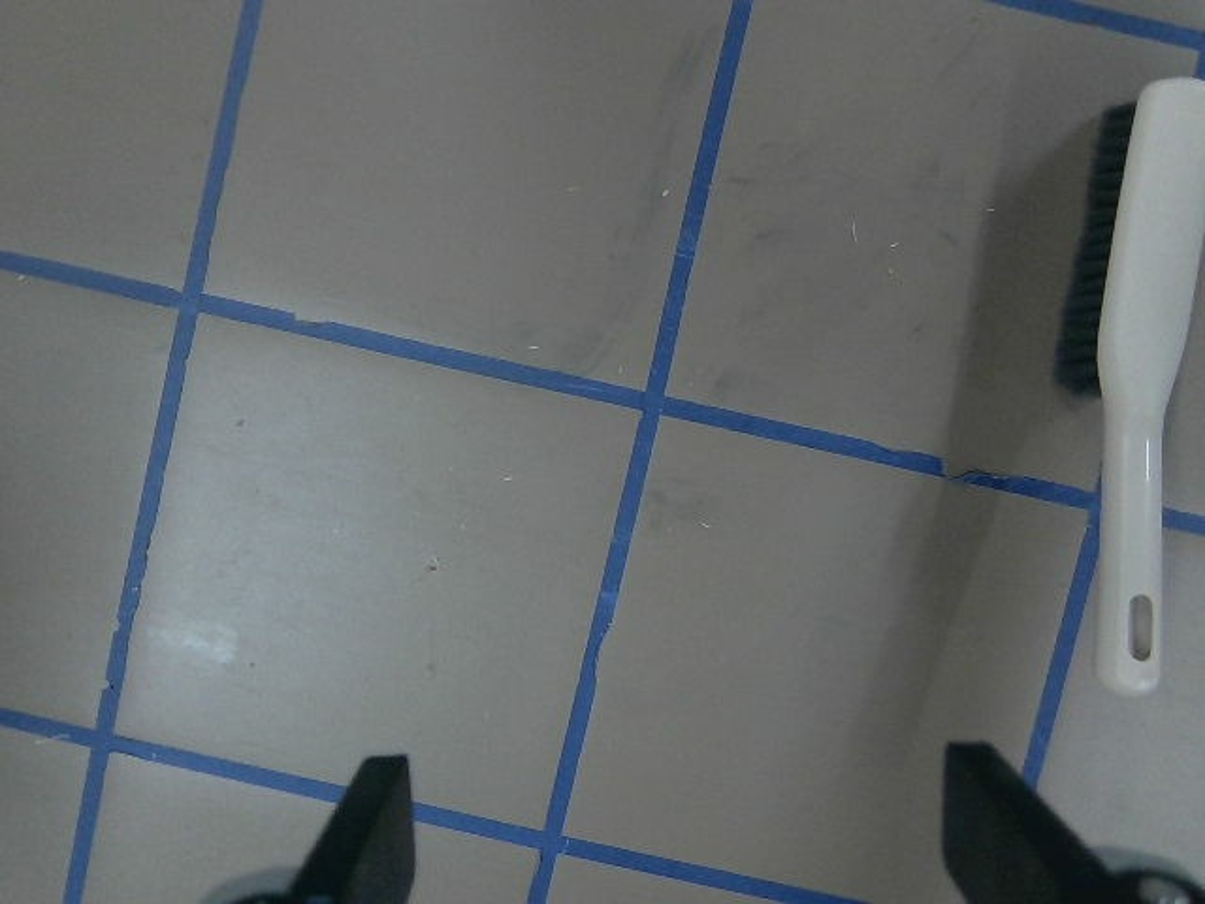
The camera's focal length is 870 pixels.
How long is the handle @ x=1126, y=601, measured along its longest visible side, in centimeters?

12.1 cm

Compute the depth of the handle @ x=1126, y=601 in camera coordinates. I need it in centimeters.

37.0 cm

